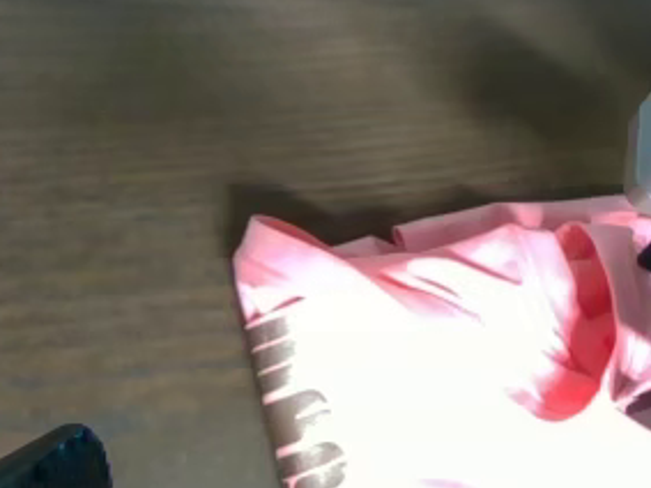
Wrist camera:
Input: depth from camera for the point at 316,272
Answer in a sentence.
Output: The photo places the point at 316,272 at a depth of 0.327 meters.
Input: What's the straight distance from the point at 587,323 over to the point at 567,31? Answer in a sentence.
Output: From the point at 587,323 to the point at 567,31 it is 0.204 meters.
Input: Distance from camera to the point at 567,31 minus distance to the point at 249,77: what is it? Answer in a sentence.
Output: The difference in camera distance, the point at 567,31 minus the point at 249,77, is 0.062 meters.
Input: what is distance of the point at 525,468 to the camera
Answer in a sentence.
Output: The z-distance from the camera to the point at 525,468 is 0.339 meters.
